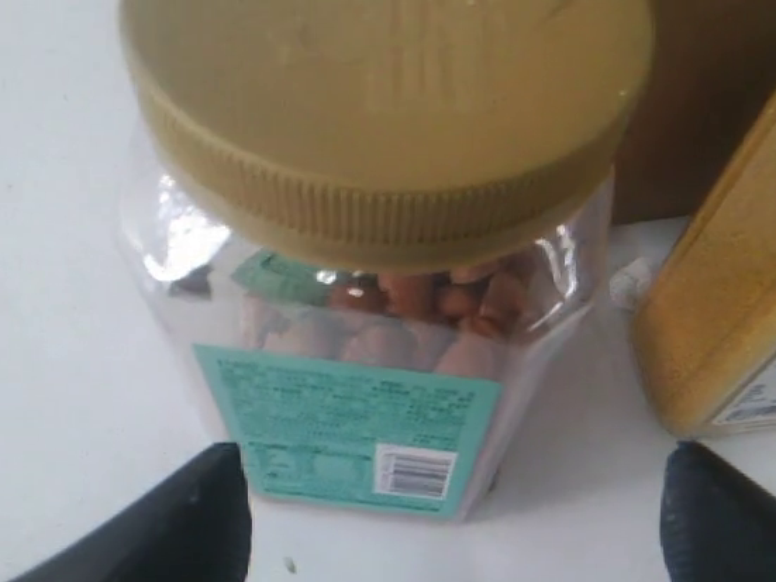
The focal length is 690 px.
relative position of the labelled yellow bottle at column 768, row 327 wrt fingertips in gripper coords
Measure in m. right 0.085 m, up 0.000 m, forward 0.075 m
